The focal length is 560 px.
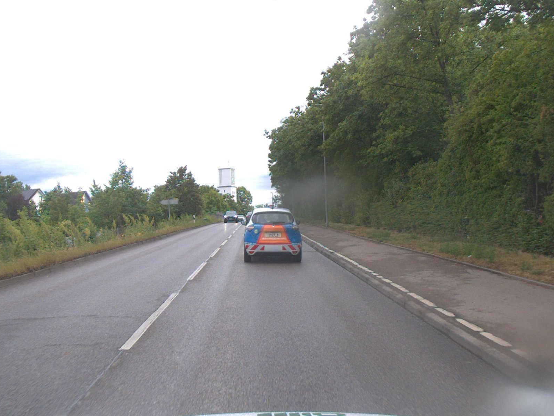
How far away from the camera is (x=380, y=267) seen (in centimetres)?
1330

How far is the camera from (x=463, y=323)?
6.91m

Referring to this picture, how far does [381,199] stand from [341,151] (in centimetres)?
633

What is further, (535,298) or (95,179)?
(95,179)

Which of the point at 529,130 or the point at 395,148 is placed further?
the point at 395,148

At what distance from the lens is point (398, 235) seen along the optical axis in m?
22.6

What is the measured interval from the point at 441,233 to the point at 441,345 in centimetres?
1282

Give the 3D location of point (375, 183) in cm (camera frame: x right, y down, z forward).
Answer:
(603, -144, 3429)

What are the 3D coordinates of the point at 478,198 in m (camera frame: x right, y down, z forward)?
(6.00, -0.27, 16.72)

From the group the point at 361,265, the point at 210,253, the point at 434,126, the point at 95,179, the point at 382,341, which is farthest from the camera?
the point at 95,179

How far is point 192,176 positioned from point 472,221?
166ft

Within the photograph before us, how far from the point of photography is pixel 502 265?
1173 cm

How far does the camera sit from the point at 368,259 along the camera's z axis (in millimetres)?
15213

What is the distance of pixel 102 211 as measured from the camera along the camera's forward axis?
171ft

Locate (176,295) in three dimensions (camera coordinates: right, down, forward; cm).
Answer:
(-178, 149, 996)

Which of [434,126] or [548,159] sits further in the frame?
[434,126]

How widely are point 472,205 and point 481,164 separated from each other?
1.52 metres

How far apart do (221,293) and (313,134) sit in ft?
132

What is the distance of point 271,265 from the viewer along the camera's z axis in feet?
50.2

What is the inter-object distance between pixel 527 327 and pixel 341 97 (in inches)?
993

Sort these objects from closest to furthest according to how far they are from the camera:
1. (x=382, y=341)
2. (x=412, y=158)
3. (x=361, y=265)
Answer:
(x=382, y=341) < (x=361, y=265) < (x=412, y=158)

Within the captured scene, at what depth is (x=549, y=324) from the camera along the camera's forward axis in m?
6.64

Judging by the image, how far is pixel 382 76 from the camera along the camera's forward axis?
19891 millimetres
